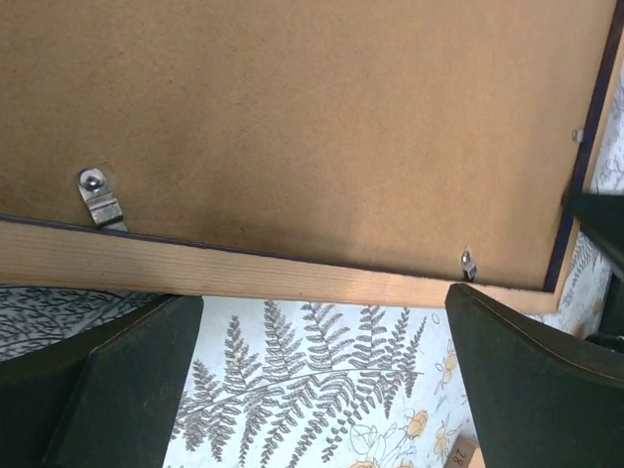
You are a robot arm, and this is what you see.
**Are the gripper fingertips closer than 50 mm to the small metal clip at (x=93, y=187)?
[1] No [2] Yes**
[1] No

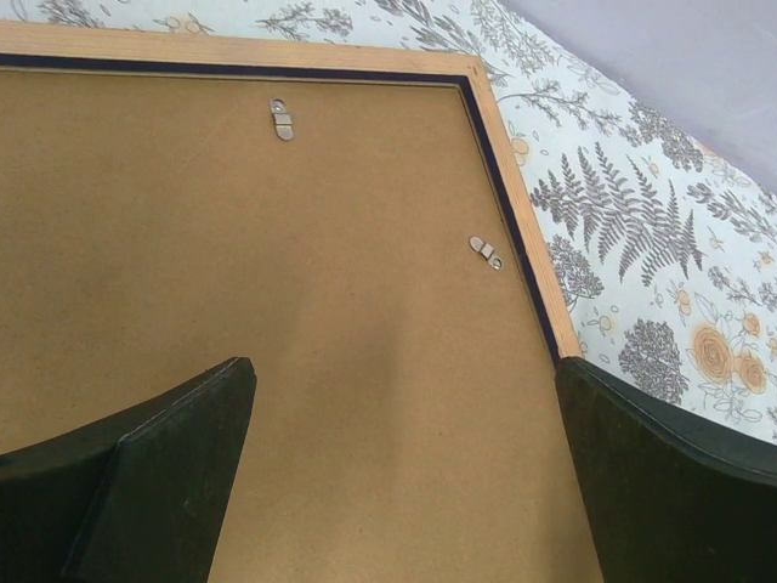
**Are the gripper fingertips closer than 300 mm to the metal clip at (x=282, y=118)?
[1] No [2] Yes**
[2] Yes

